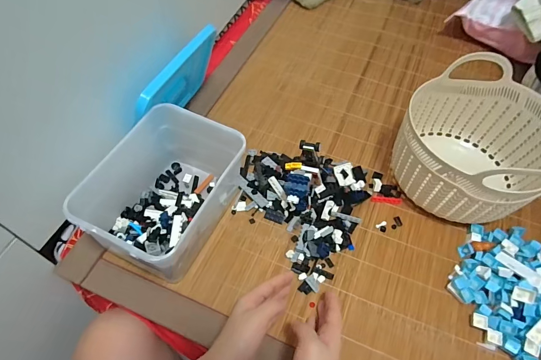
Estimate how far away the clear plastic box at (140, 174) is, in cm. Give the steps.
Edge pixels: (201, 116), (115, 254)
Actual size ≈ 23.2 cm
Size in the image = √((201 - 115)² + (254 - 116)²) = 163 px
Focal length ≈ 330 px
Distance = focal length × actual size / size in the image = 330 × 23.2 / 163 = 47.0 cm
